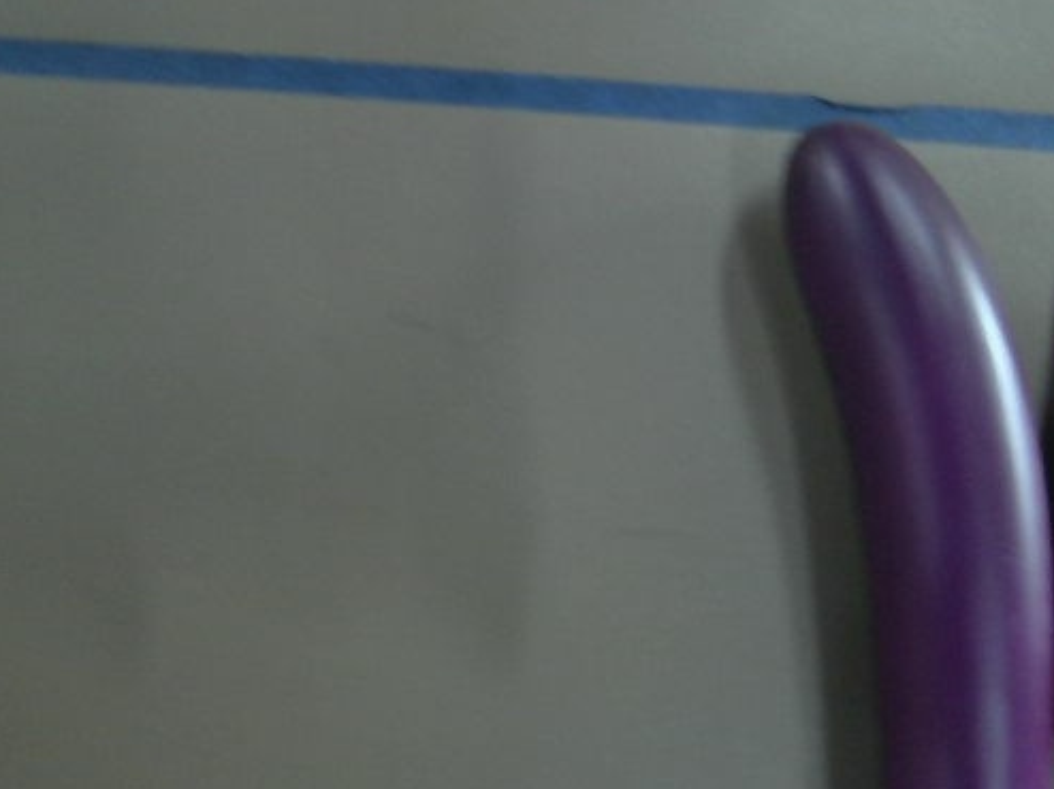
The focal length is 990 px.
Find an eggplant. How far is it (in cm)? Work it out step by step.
Location: (895, 282)
Endpoints: (870, 577), (1050, 557)
Size in the image = sqrt((1050 - 870)**2 + (577 - 557)**2) = 181 px
Real size ~ 4.0 cm
Depth = focal length * real size / size in the image = 990 * 4.0 / 181 = 21.9 cm
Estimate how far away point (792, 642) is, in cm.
26.4
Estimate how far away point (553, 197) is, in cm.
26.4
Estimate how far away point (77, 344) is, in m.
0.264
